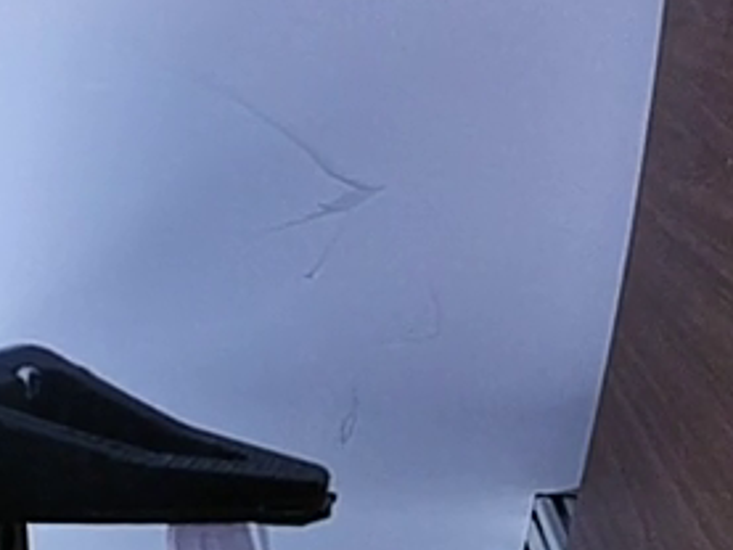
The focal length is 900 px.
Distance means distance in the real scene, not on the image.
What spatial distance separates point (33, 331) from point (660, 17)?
1.407 ft

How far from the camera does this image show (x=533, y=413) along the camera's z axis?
0.588 meters

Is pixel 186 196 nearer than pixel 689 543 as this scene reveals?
No

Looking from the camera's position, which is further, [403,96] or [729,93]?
[403,96]

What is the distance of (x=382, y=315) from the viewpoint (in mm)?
558

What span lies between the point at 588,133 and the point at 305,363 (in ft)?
0.742

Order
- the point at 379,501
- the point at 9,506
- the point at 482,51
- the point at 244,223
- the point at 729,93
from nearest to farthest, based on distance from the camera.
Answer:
1. the point at 9,506
2. the point at 729,93
3. the point at 482,51
4. the point at 244,223
5. the point at 379,501

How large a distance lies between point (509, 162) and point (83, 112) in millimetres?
250

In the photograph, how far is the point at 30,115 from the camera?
50.1cm

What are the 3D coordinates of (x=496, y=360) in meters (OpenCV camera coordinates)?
(0.083, 0.055, 0.572)

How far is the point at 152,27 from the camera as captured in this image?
48.7 centimetres

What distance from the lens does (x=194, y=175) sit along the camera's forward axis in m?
0.520

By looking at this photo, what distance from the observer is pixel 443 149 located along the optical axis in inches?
20.36

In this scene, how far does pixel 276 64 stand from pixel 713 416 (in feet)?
0.984

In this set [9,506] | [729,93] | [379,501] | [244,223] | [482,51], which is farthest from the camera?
[379,501]

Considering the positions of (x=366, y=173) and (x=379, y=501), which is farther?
(x=379, y=501)

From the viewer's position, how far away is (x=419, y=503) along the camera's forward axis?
2.005 feet

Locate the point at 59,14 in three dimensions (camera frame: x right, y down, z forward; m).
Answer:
(-0.174, -0.152, 0.482)

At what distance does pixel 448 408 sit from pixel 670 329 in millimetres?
199

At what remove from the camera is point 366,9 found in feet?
1.602

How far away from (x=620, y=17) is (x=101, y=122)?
0.304 metres

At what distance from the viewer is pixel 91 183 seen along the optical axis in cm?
51.9

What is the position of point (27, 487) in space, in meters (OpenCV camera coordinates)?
(-0.055, 0.034, 0.136)
